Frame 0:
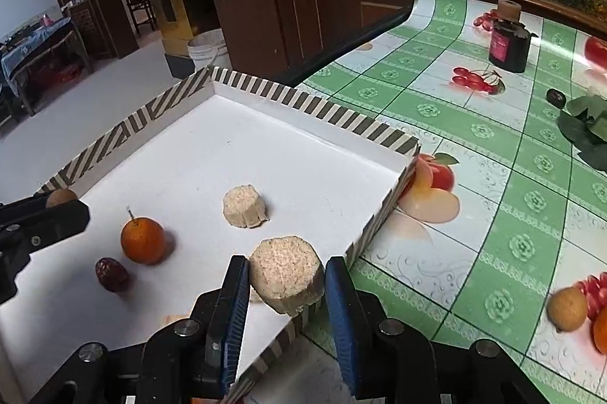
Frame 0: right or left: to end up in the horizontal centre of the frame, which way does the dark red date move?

Right

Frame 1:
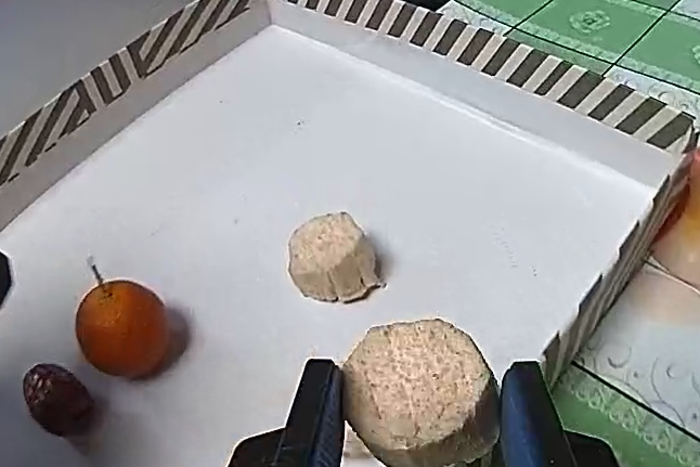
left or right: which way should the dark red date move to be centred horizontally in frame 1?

Right

